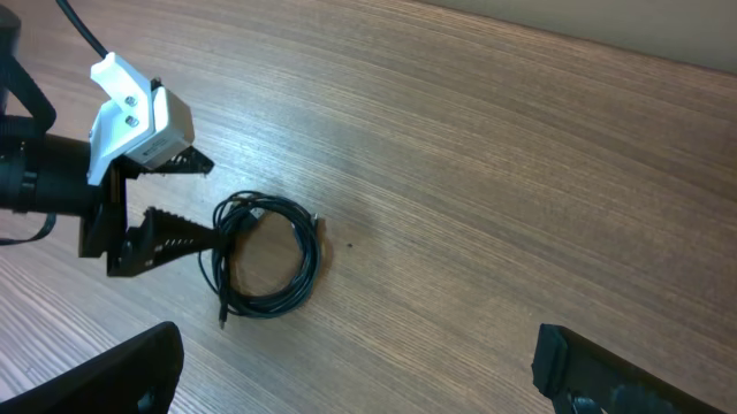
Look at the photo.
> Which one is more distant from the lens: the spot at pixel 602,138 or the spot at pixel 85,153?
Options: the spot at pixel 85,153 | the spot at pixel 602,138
the spot at pixel 602,138
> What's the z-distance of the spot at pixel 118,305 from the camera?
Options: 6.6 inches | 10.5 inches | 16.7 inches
16.7 inches
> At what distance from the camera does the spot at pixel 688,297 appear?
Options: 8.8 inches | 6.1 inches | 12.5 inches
12.5 inches
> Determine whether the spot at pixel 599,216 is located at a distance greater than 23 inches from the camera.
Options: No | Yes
No
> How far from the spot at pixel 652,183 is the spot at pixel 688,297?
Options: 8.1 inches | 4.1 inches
4.1 inches
